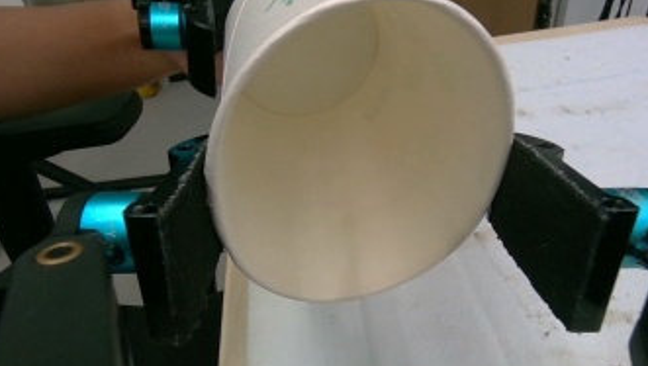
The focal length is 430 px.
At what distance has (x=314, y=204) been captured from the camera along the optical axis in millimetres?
125

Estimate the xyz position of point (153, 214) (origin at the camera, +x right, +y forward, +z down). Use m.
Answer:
(-0.028, 0.070, 0.005)

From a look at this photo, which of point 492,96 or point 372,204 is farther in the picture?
point 372,204

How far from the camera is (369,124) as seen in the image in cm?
14.4

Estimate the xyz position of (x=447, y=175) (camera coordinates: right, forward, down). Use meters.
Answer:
(0.032, 0.110, -0.002)

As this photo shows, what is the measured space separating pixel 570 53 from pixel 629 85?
9.3cm

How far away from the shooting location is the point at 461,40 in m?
0.088

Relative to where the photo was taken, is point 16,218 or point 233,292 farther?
point 16,218

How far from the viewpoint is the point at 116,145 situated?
187.6 centimetres

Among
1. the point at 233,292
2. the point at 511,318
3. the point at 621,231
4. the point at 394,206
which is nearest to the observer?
the point at 621,231

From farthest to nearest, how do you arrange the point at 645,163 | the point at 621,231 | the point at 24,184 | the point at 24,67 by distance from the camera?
the point at 24,184, the point at 24,67, the point at 645,163, the point at 621,231

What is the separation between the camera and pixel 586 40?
1.656ft

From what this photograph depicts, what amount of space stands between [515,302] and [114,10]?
329 mm

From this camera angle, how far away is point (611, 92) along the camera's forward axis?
39.0cm

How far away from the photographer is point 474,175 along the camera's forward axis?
0.103 metres

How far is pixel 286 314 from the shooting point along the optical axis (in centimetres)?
22.8

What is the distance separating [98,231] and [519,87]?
428 millimetres

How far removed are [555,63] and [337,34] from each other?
1.357ft

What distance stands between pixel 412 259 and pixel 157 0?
129 mm

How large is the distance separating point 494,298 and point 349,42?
15.6 cm

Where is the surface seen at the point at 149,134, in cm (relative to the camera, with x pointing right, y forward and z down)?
(-79.0, 193.4, -22.2)

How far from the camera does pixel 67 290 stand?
0.061m

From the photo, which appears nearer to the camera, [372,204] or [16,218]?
[372,204]
